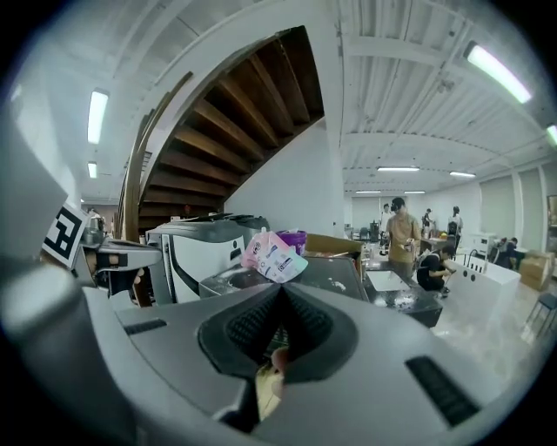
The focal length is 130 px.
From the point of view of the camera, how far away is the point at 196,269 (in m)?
0.61

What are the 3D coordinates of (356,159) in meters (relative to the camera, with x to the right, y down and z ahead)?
(1.822, -1.524, 2.901)

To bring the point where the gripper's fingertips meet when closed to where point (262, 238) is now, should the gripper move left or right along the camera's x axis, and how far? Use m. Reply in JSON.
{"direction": "left", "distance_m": 0.091}

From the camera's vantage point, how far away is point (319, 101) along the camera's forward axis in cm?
126.1

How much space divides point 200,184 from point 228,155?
0.53 meters

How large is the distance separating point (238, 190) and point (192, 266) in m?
1.52

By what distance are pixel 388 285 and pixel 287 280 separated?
956 mm

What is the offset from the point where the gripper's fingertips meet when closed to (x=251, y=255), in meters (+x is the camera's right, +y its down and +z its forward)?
(-0.140, 0.109, 0.470)

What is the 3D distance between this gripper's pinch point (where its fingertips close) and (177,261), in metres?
0.80

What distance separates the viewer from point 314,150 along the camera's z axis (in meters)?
1.60

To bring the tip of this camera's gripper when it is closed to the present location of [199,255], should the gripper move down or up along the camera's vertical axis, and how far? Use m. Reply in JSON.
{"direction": "down", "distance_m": 0.138}

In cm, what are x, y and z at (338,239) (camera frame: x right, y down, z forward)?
(49.7, 17.2, 113.2)

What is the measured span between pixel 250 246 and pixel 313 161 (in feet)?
4.80

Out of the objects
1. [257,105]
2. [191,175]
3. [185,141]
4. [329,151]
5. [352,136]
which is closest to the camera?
[185,141]

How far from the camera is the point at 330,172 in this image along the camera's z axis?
5.186 feet

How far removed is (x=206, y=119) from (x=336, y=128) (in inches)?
63.49

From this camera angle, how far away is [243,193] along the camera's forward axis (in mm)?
1906

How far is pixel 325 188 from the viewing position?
5.272ft

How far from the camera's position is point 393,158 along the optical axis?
8.242 feet

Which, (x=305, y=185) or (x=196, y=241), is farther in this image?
(x=305, y=185)

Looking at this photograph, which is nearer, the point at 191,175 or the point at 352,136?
the point at 191,175

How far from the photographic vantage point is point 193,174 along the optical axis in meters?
1.28

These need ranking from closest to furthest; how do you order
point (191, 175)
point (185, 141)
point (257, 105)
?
point (185, 141) → point (257, 105) → point (191, 175)

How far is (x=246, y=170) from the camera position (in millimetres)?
1729

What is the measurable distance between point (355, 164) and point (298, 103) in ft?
8.75

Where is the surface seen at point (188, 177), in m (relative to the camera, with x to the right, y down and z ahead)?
(-1.132, -0.506, 1.306)

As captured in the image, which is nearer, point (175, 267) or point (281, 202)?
point (175, 267)
